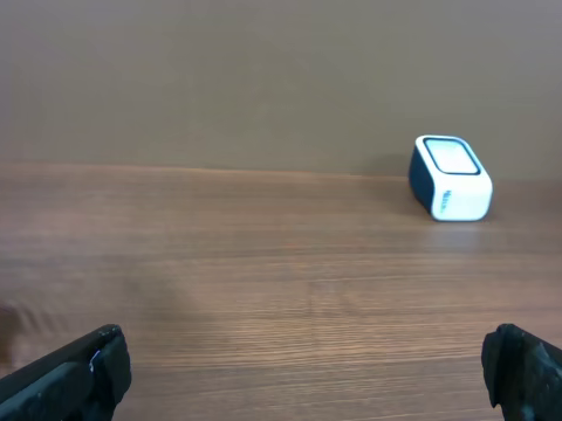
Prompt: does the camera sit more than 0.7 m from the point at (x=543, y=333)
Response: no

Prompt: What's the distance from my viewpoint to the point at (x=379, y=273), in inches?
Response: 16.3 in

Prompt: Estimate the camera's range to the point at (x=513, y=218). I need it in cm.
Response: 54.6 cm

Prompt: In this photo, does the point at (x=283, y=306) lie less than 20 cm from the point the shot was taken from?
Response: no

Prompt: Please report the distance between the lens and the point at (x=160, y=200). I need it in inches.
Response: 20.8 in

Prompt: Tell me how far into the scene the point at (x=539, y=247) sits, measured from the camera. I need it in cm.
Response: 47.7 cm

